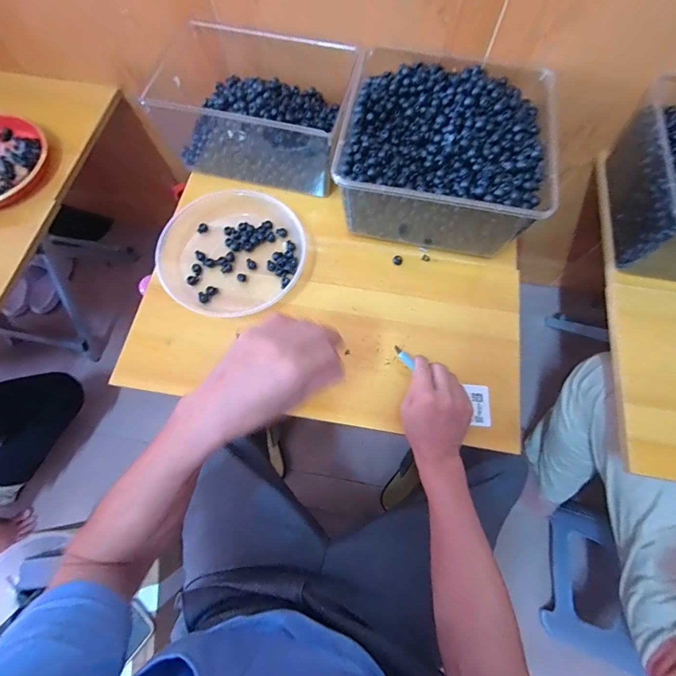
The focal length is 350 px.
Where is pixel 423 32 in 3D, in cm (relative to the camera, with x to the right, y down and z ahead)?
(13.8, -49.0, 56.5)

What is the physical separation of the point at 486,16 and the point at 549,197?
30.6 centimetres

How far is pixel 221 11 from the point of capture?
0.59 meters

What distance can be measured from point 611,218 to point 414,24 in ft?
1.53

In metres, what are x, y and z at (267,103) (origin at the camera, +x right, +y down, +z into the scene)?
(-0.117, -0.391, 0.588)

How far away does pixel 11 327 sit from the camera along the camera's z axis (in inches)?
38.20

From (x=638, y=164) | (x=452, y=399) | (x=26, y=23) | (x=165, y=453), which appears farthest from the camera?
(x=26, y=23)

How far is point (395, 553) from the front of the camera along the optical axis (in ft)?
1.75

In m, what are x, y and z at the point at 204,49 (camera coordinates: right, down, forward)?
(-0.234, -0.506, 0.619)

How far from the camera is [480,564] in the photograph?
390 mm

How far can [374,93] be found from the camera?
21.57 inches

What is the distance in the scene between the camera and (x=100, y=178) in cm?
102.6

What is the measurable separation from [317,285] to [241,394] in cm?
32.8

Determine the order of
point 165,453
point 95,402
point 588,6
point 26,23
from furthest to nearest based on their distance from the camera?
point 95,402 → point 26,23 → point 588,6 → point 165,453

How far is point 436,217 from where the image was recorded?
0.51 metres

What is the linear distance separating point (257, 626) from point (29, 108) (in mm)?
1079

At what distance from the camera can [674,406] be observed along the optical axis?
0.52m

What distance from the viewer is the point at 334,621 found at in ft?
1.43

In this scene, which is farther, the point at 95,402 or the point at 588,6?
the point at 95,402

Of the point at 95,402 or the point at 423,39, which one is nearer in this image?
the point at 423,39

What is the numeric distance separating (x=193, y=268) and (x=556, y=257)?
929mm

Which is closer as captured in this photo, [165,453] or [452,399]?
[165,453]

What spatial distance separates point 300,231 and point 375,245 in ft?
0.43
